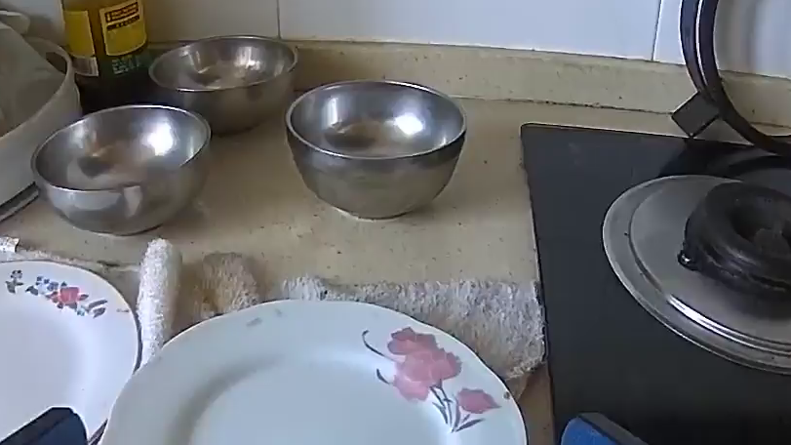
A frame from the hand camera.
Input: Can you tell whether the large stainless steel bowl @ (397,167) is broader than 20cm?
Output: No.
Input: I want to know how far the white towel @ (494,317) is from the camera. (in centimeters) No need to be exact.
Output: 38cm.
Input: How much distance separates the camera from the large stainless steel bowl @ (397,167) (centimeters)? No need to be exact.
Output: 41cm.
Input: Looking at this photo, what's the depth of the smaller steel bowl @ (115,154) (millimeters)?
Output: 472mm.
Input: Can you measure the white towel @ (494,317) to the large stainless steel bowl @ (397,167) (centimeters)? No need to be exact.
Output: 10cm.
